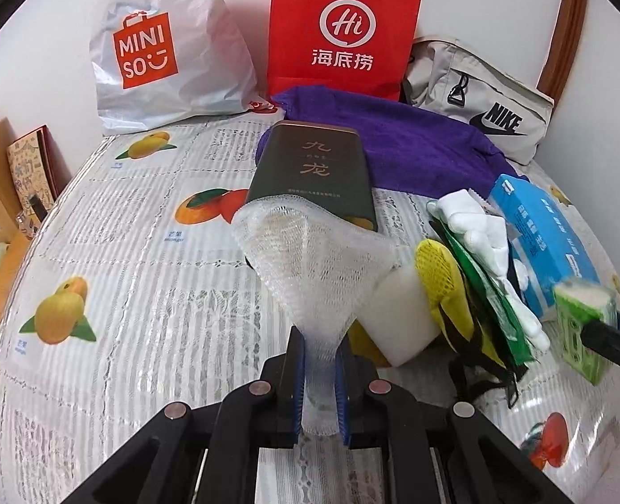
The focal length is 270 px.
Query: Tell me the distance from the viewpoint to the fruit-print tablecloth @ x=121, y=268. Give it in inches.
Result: 7.2
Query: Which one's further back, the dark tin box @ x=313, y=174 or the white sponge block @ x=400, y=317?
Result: dark tin box
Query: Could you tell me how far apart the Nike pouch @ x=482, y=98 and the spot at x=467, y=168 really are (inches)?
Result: 6.7
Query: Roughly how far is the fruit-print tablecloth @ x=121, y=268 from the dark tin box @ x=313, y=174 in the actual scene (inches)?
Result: 6.5
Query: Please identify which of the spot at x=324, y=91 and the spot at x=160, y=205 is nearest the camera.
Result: spot at x=160, y=205
